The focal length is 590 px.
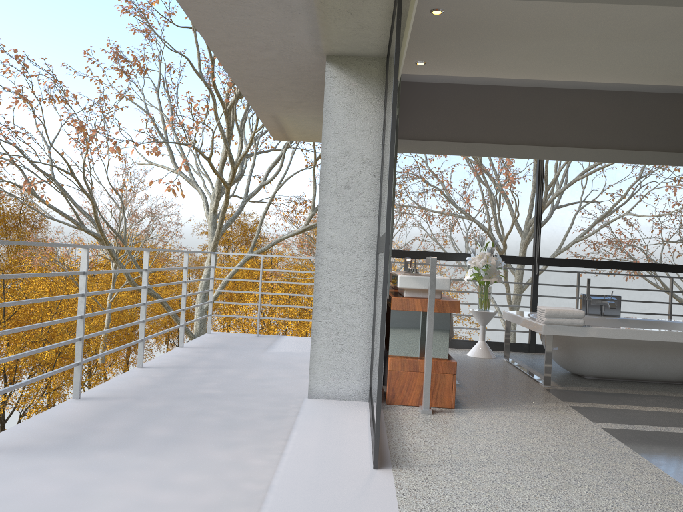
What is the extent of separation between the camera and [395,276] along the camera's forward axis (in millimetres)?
4166

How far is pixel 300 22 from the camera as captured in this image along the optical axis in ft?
11.3

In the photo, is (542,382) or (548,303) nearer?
(542,382)

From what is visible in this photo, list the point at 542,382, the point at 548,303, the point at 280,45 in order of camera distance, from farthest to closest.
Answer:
the point at 548,303, the point at 542,382, the point at 280,45

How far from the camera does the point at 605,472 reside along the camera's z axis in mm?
2800

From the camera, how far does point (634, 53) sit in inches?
194

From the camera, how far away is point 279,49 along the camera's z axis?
155 inches

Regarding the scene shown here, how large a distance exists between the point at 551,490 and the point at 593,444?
86 cm

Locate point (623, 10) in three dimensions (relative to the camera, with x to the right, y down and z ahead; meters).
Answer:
(1.97, -1.68, 4.13)

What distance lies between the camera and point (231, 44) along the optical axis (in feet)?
12.7

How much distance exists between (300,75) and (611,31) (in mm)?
2391

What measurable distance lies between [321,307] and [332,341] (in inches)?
9.4

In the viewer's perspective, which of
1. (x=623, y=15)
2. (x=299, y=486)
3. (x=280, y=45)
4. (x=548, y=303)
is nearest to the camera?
(x=299, y=486)

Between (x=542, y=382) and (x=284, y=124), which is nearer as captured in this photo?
(x=542, y=382)

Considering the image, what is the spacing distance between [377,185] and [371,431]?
163cm

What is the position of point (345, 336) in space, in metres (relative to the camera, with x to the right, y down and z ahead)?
(0.02, 0.58, 3.95)

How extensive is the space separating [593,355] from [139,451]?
3833 millimetres

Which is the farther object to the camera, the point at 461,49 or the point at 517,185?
the point at 517,185

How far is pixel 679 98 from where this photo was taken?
21.8 ft

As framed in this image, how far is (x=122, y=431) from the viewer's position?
3.04 meters

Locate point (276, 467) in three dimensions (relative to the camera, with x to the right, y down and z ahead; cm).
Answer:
(-29, 97, 263)

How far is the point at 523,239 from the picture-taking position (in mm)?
18921

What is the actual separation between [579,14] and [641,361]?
113 inches
